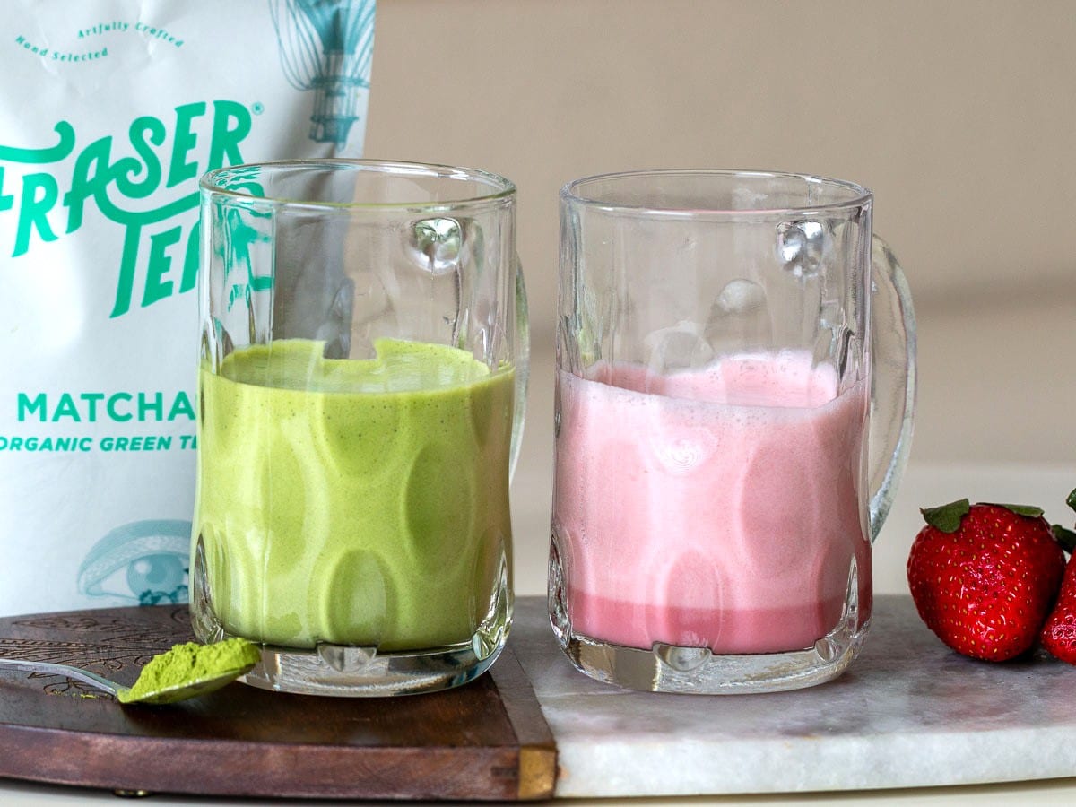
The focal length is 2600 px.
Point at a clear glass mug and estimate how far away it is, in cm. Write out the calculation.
Location: (359, 423)
Edge pixels: (354, 694), (359, 160)
Span in pixels = √((359 - 354)² + (694 - 160)²) = 534 px
Real span ≈ 12.9 cm
Depth = focal length × real span / span in pixels = 2600 × 12.9 / 534 = 62.8 cm
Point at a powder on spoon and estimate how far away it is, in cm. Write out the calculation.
Location: (192, 665)
Edge pixels: (120, 692), (255, 646)
Span in pixels = √((255 - 120)² + (692 - 646)²) = 143 px
Real span ≈ 3.4 cm
Depth = focal length × real span / span in pixels = 2600 × 3.4 / 143 = 61.8 cm
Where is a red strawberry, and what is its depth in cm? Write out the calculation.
Location: (985, 577)
Edge pixels: (964, 499), (1005, 658)
Span in pixels = √((1005 - 964)² + (658 - 499)²) = 164 px
Real span ≈ 4.2 cm
Depth = focal length × real span / span in pixels = 2600 × 4.2 / 164 = 66.6 cm
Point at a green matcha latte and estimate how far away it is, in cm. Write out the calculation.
Location: (354, 493)
Edge pixels: (197, 495), (507, 493)
Span in pixels = √((507 - 197)² + (495 - 493)²) = 310 px
Real span ≈ 7.4 cm
Depth = focal length × real span / span in pixels = 2600 × 7.4 / 310 = 62.1 cm
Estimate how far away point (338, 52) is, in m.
0.717
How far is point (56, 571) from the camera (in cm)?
72.1
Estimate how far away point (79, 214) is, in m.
0.707
